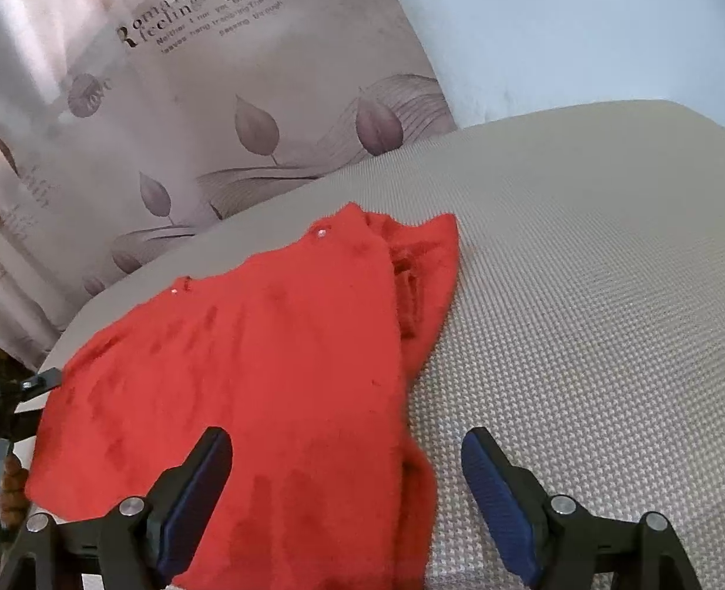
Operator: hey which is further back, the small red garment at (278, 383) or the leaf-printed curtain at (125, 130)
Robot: the leaf-printed curtain
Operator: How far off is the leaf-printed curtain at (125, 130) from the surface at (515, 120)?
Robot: 54.6 centimeters
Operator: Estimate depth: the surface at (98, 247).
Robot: 56.9 centimeters
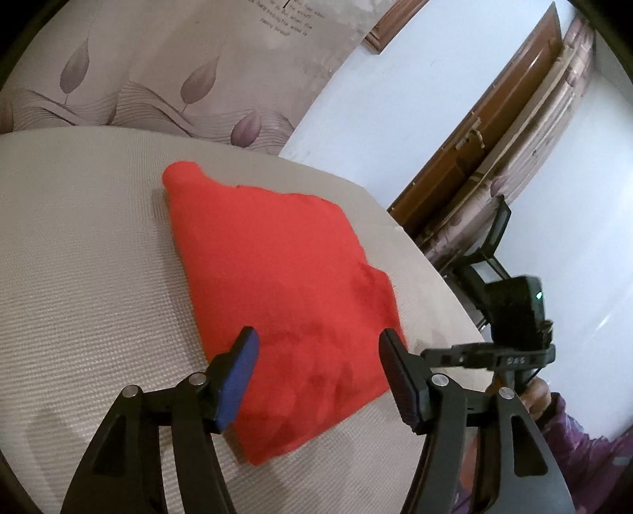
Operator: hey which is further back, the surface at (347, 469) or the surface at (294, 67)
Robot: the surface at (294, 67)
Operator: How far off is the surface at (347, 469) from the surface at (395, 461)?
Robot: 5.5 centimeters
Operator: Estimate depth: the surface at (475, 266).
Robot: 141.4 centimeters
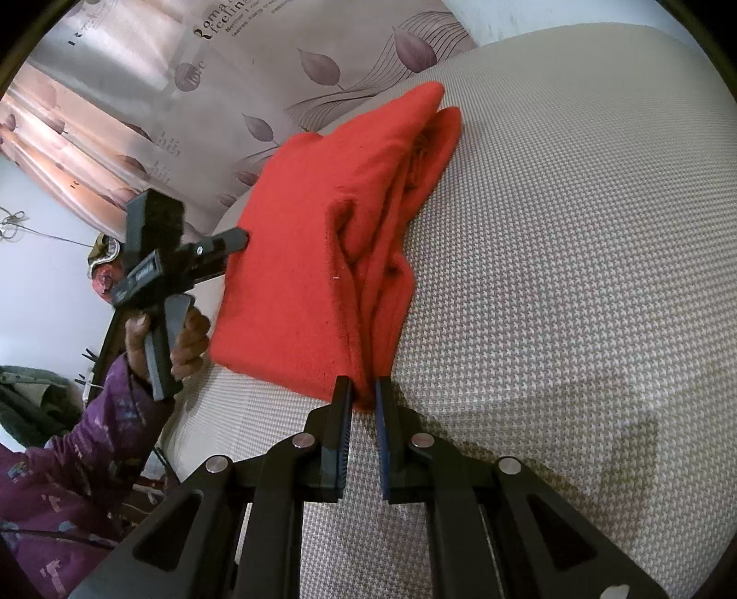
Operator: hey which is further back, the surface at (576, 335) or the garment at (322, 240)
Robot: the garment at (322, 240)
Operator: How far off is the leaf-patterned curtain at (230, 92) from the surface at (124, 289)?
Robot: 49.0 centimeters
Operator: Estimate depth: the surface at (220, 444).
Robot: 19.6 centimeters
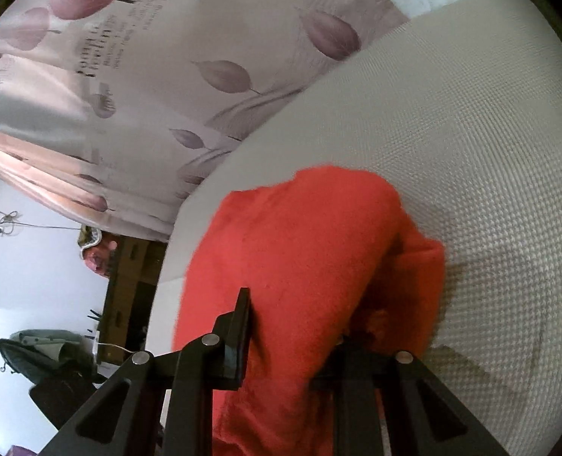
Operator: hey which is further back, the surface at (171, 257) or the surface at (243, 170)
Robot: the surface at (171, 257)
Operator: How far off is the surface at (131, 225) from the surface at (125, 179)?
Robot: 49.5 centimeters
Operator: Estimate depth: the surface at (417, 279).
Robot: 8.6 centimeters
